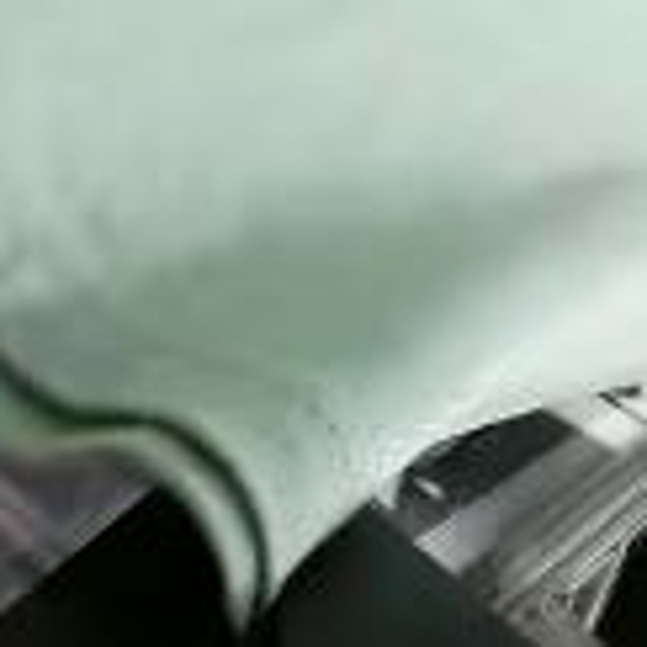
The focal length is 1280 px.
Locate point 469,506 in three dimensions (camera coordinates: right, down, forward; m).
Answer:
(0.060, 0.075, 0.531)

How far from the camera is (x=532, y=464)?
0.576 meters

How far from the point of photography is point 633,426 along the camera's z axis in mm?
714

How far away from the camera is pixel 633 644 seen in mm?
771

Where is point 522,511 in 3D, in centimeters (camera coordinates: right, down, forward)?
(9.2, 8.7, 60.3)

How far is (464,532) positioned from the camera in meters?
0.542

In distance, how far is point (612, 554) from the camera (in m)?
0.730

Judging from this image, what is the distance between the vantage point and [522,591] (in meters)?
0.640

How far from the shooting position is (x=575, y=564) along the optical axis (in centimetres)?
69.0

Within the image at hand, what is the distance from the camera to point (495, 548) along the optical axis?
59.6cm

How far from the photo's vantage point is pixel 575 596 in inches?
27.68
